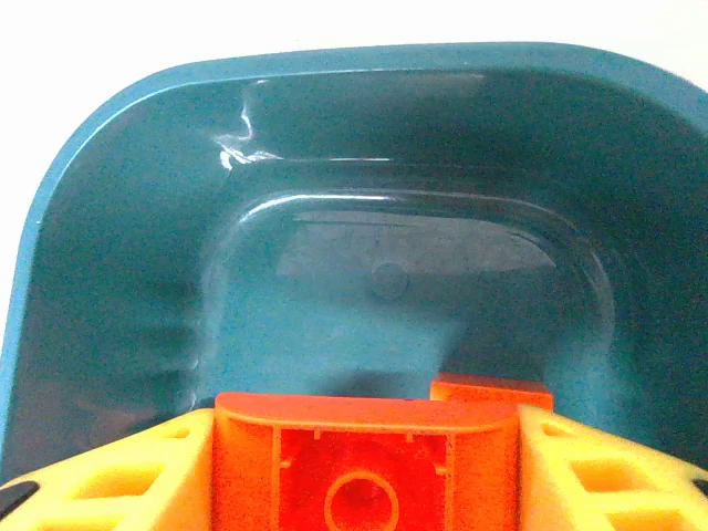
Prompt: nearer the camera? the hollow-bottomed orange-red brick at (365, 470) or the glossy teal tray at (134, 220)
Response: hollow-bottomed orange-red brick

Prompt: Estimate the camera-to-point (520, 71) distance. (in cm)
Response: 7.6

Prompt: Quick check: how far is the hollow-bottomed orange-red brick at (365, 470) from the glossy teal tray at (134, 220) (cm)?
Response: 9.7

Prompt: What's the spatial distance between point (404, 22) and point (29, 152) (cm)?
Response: 18.0

